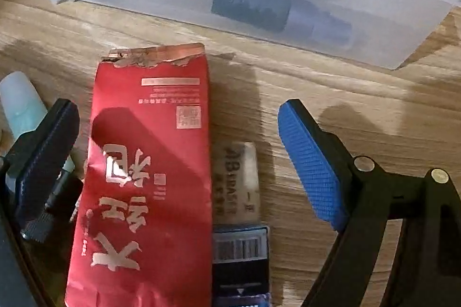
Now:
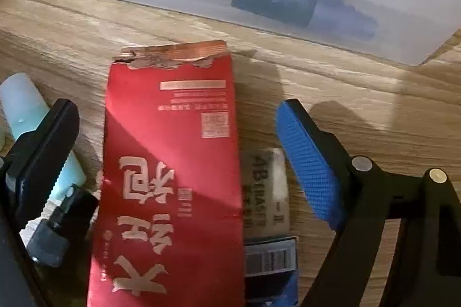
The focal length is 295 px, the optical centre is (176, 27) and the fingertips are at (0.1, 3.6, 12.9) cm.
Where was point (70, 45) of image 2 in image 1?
[65, 48]
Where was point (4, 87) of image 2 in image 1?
[3, 85]
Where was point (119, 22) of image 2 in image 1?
[110, 27]
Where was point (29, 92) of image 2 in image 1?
[26, 89]
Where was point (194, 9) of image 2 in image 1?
[179, 15]
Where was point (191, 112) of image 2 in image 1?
[168, 105]
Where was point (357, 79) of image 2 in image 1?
[332, 81]
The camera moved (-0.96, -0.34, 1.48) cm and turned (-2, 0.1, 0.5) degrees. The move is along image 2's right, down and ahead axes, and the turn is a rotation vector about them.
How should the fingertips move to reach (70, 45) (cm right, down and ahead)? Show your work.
In image 1: (65, 48)
Lens distortion: small
Without the rotation = (65, 48) rotated by (2, -0.1, -0.5) degrees = (65, 39)
Shift in y = 39 - 45 = -6 px, too small to triangulate
Estimated depth: about 17.0 cm
Right of the camera: about -6.4 cm
Down from the camera: about 1.1 cm
From the fingertips = (right, down, depth) - fingertips = (-6.4, 1.1, 17.0) - (0.1, 3.6, 12.9) = (-6.5, -2.5, 4.1) cm
Between the fingers? no
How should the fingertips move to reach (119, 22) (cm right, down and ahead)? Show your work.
In image 1: (110, 27)
Lens distortion: small
Without the rotation = (110, 27) rotated by (2, -0.1, -0.5) degrees = (109, 17)
Shift in x = 109 - 119 = -10 px
Pixels from centre = 109 - 176 = -67 px
Depth = (focal length * move right - pixels from centre * move ahead) / shift = (295 * (-0.96) - (-67) * 1.48) / (-10) = (-283.2 - (-99.16)) / (-10) = -184.04 / (-10) = 18.4 cm
Right of the camera = (x - centre x) * depth / focal length = (119 - 176) * 18.4 / 295 = -3.6 cm
Down from the camera = (y - centre y) * depth / focal length = (22 - 27) * 18.4 / 295 = -0.3 cm
From the fingertips = (right, down, depth) - fingertips = (-3.6, -0.3, 18.4) - (0.1, 3.6, 12.9) = (-3.7, -3.9, 5.5) cm
Between the fingers? no
